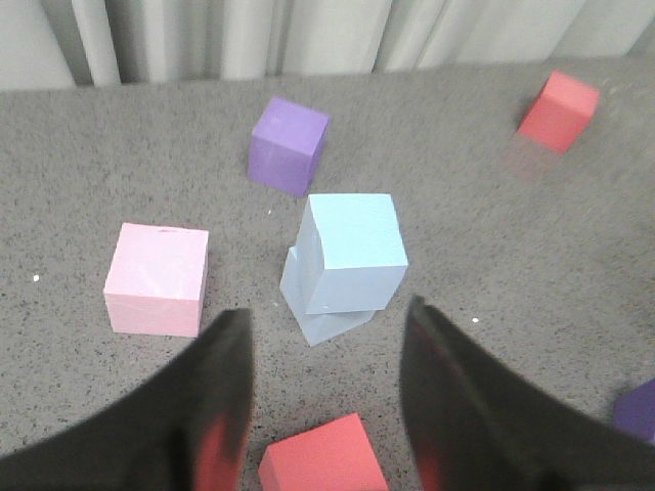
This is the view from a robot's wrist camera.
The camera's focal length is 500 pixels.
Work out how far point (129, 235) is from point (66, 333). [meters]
I'd say 0.088 m.

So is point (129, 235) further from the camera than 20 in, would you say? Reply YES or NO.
NO

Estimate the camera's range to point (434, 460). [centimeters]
About 9.3 cm from the camera.

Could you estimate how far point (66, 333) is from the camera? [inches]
14.6 in.

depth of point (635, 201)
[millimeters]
601 mm from the camera.

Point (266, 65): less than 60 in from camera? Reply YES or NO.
YES

